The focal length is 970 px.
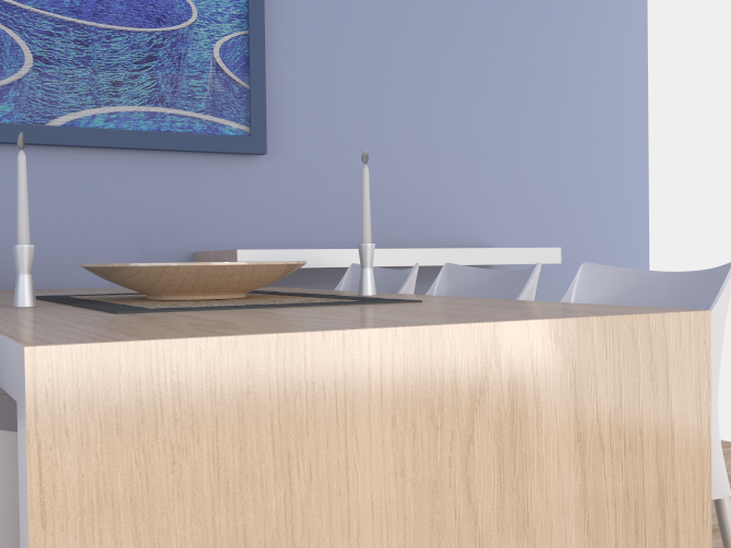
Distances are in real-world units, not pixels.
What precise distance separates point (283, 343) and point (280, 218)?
8.30ft

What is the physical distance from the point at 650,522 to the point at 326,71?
2652 mm

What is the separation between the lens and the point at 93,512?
107 cm

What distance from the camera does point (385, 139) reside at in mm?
3864

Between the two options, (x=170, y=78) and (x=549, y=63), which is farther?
(x=549, y=63)

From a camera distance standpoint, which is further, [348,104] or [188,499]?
[348,104]

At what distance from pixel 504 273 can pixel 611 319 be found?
43.5 inches

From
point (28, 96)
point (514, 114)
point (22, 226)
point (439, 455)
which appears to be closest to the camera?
point (439, 455)

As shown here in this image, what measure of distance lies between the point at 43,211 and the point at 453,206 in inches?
63.2

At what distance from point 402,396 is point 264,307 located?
1.90ft

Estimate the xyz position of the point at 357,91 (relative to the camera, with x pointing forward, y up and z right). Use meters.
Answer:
(3.81, 0.72, -0.03)

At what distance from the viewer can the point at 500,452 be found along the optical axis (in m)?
1.31

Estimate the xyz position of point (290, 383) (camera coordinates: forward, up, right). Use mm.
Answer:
(1171, -132, -89)

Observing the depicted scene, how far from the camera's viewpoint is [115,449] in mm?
1079

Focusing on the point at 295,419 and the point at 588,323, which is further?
the point at 588,323

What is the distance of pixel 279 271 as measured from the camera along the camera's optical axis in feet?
6.93

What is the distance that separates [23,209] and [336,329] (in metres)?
1.00

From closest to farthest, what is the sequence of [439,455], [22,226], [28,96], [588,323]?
[439,455], [588,323], [22,226], [28,96]

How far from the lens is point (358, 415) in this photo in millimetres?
1212

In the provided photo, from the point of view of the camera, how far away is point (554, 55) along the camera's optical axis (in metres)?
4.24

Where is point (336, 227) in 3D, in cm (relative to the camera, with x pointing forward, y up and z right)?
(377, 18, -11)

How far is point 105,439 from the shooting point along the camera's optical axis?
1075 millimetres

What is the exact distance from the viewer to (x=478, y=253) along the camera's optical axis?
139 inches
